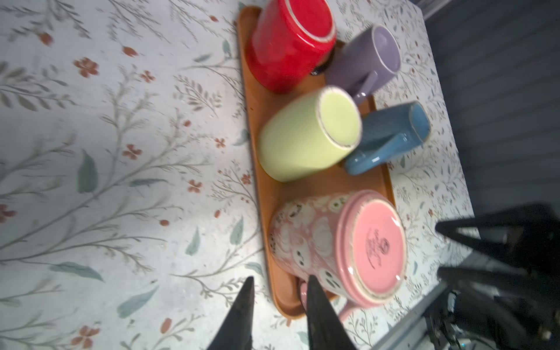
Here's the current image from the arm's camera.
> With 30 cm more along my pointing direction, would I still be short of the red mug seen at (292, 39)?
nope
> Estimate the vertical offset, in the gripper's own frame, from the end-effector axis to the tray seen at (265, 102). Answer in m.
The TCP, moving up or down in the gripper frame to center on the tray seen at (265, 102), needs to go 0.050 m up.
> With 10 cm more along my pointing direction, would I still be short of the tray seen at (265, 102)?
yep
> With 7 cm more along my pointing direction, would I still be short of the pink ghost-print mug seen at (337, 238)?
nope
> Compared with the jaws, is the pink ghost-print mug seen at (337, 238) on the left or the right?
That's right.
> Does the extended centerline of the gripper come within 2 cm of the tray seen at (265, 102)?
nope
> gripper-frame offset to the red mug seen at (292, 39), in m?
Shift 0.016 m right, 0.114 m up and 0.180 m forward.
